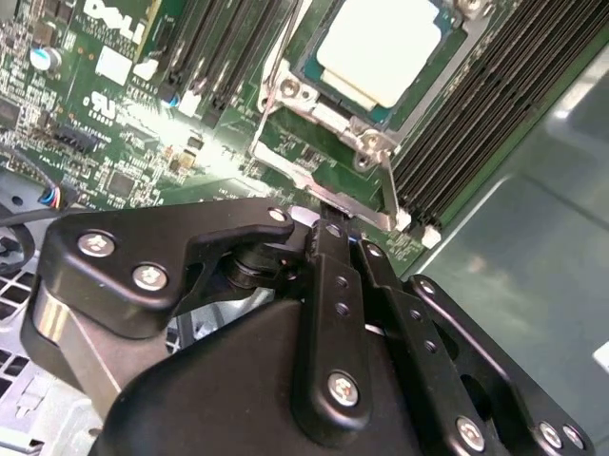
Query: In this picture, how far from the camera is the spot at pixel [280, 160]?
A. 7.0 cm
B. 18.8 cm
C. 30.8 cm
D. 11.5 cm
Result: B. 18.8 cm
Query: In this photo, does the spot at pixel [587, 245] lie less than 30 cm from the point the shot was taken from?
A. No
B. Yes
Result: B. Yes
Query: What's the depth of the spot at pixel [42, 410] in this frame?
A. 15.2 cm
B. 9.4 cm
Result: A. 15.2 cm
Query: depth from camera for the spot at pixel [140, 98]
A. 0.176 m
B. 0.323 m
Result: A. 0.176 m
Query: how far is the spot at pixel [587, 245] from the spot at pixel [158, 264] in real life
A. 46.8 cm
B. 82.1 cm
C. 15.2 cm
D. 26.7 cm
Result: C. 15.2 cm
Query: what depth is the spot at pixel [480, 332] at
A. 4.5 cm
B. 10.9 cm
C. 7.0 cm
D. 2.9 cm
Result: B. 10.9 cm
